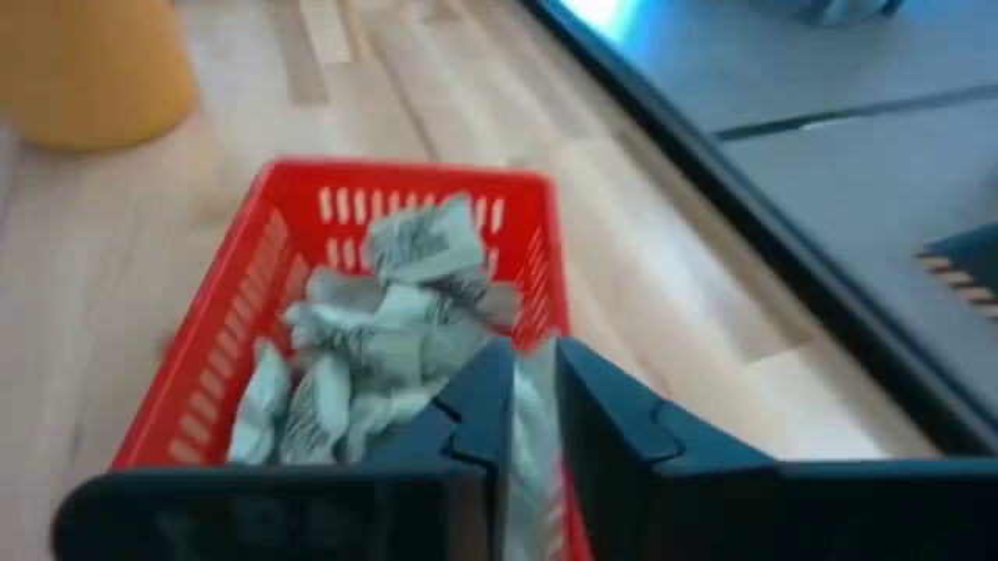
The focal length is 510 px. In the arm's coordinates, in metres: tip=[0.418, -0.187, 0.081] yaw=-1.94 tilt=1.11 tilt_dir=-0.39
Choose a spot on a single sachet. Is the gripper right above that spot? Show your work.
Single sachet: at (532, 444)
Going straight down, the gripper lands at: (529, 429)
Offset right in the image ≈ 0.001 m
Offset up in the image ≈ -0.004 m
Image right, in the arm's axes = (cos(yaw), sin(yaw)) = (cos(-1.94), sin(-1.94)) = (-0.361, -0.933)
Image up, in the arm's axes = (-sin(yaw), cos(yaw)) = (0.933, -0.361)
Move = offset right · image right + offset up · image up = 0.001 · (-0.361, -0.933) + (-0.004) · (0.933, -0.361) = (-0.004, 0.001) m
Target = tip + move = (0.418, -0.187) + (-0.004, 0.001) = (0.414, -0.186) m
Distance to move = √((-0.004)² + 0.001²) = 0.004 m
Lined up (within 0.02 m)? 0.004 < 0.02, so yes
